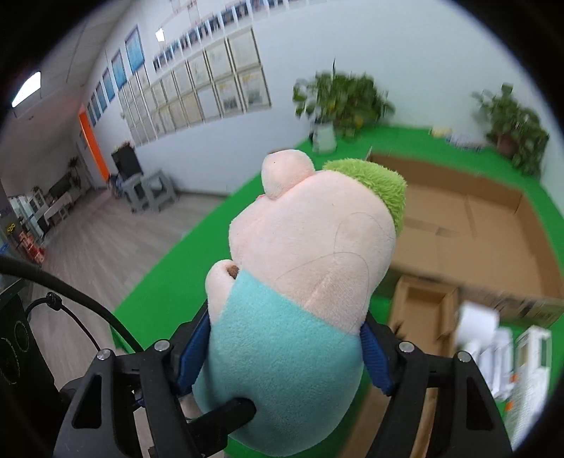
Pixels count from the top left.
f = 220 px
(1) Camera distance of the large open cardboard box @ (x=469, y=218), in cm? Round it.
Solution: Approximately 34cm.
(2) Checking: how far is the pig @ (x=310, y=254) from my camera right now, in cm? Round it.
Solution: Approximately 9cm.
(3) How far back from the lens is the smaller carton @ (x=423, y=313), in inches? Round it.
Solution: Approximately 9in.
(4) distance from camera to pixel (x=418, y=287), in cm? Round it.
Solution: Approximately 22cm.
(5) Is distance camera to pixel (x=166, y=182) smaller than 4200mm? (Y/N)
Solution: Y.
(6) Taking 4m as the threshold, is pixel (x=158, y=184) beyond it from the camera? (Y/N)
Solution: N.
